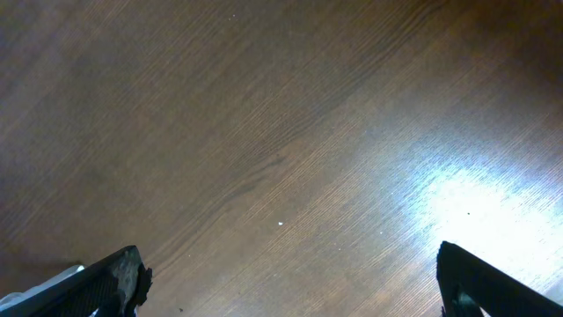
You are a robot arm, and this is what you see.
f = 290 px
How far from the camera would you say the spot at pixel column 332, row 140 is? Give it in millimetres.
Approximately 364 mm.

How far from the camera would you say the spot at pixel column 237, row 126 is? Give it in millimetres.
Approximately 365 mm.

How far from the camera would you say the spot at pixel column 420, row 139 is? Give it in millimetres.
Approximately 362 mm.

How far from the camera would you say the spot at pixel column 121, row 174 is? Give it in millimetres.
Approximately 375 mm.

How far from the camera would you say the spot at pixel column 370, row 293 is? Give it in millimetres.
Approximately 385 mm.

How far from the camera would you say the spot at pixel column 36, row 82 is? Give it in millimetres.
Approximately 365 mm.

